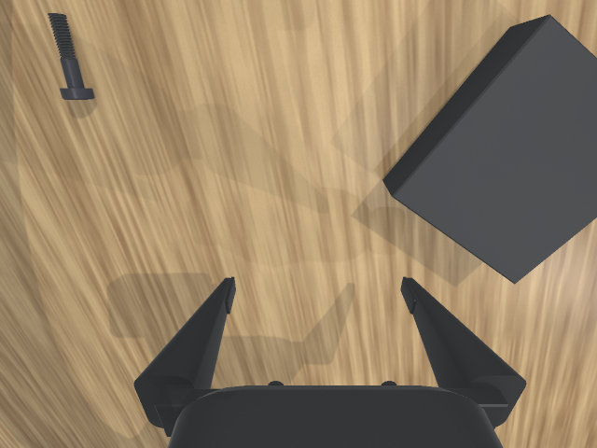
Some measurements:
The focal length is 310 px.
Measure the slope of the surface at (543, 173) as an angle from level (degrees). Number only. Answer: 0
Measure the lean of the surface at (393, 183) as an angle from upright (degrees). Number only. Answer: 0
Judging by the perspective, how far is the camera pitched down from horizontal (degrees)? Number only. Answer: 66
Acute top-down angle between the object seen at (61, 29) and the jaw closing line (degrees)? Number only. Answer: 90
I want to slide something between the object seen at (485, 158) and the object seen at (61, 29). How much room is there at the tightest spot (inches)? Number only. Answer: 7
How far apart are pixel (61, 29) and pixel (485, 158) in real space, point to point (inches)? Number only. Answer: 8
